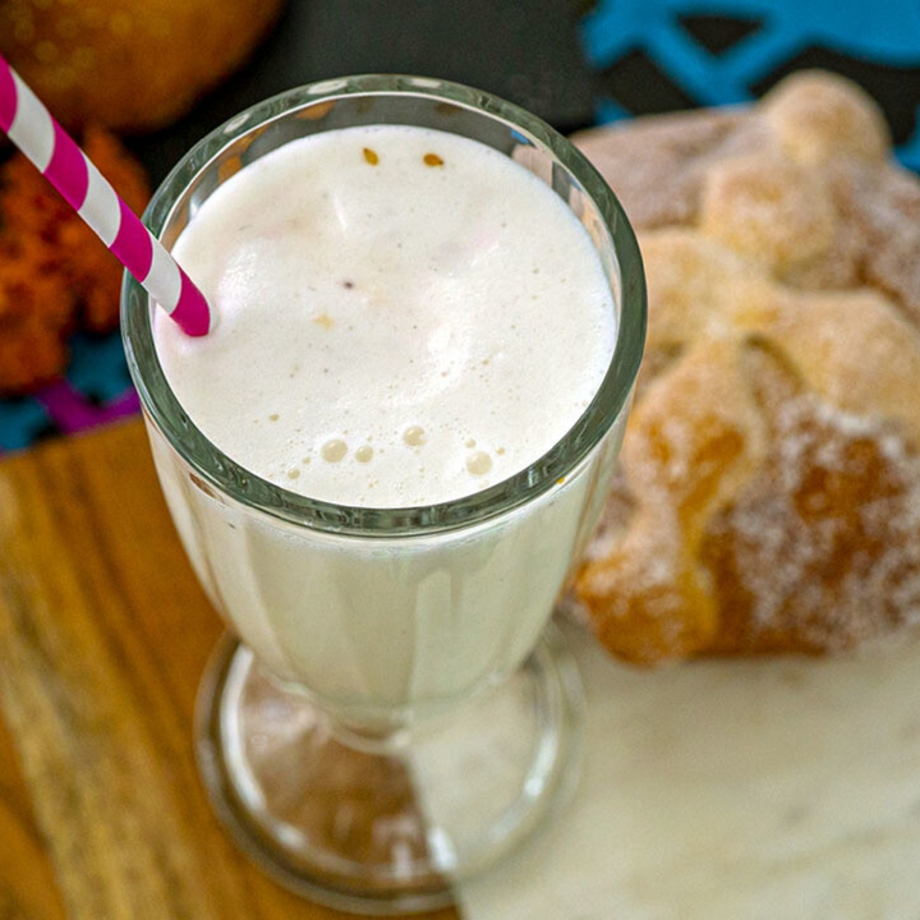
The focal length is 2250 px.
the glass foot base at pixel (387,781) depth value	45.6 cm
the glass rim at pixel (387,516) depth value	31.6 cm
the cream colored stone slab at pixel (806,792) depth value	44.6 cm
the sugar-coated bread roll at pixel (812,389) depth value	43.6 cm
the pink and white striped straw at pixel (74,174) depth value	31.5 cm
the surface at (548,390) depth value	33.4 cm
